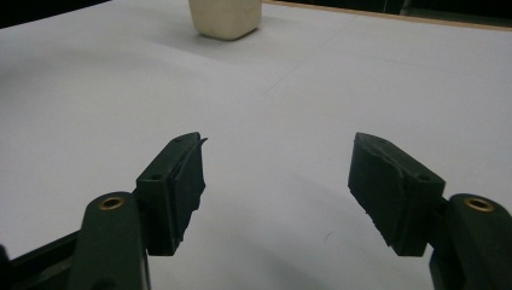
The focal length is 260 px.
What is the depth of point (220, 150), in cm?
19.3
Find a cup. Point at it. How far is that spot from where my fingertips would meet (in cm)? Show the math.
Where the fingertips would meet: at (276, 165), depth ~ 11.2 cm
Cup: at (225, 18), depth ~ 32.7 cm
Forward = object depth - fingertip depth = 32.7 - 11.2 = 21.5 cm
Right of the fingertips ~ -4.6 cm
Down from the fingertips ~ -16.7 cm
Total distance = sqrt(forward**2 + right**2 + down**2) = sqrt(21.5**2 + (-4.6)**2 + (-16.7)**2) = 27.6 cm
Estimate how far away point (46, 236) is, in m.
0.148
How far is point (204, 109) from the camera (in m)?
0.234
